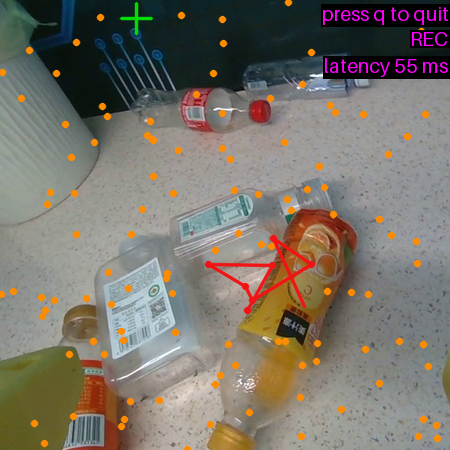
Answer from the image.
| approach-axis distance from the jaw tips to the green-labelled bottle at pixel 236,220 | 24.7 cm |
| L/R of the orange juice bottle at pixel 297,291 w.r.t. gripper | Right |
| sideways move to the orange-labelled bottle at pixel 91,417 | 12.7 cm to the left |
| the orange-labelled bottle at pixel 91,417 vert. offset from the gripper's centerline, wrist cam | 17.8 cm down |
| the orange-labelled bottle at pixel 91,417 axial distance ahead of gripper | 11.5 cm |
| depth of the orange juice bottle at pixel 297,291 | 28.2 cm |
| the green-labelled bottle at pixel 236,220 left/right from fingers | 2.1 cm to the left |
